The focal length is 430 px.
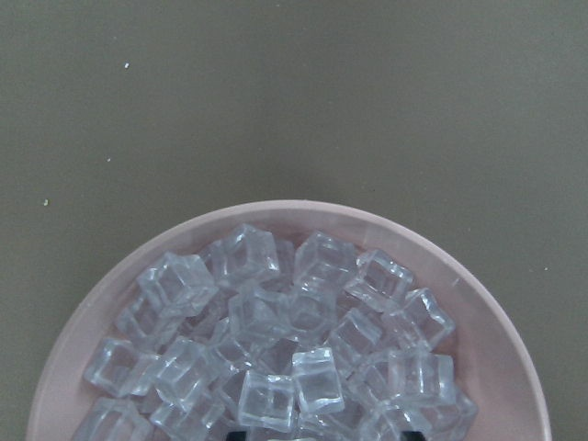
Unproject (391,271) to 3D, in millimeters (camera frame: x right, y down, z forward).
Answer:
(47, 24, 207)

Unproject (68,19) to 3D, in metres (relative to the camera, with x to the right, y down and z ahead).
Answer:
(-0.144, -0.129, 0.270)

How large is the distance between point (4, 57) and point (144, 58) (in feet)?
0.29

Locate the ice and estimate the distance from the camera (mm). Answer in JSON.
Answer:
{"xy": [268, 395], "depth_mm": 207}

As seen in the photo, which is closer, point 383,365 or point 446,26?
point 383,365

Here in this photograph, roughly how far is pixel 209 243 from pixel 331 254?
0.06 metres

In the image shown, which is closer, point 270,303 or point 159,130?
point 270,303

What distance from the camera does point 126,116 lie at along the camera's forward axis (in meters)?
0.27

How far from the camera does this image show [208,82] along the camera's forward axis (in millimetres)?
268

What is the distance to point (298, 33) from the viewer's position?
270 millimetres

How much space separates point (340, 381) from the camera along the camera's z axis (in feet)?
0.69

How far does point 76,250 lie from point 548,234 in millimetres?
290

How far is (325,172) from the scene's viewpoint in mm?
265

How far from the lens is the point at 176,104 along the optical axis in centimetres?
26.7

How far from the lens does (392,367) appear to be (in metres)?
0.21

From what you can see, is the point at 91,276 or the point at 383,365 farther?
the point at 91,276

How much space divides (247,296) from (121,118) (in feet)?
0.48

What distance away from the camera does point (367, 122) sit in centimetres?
26.7
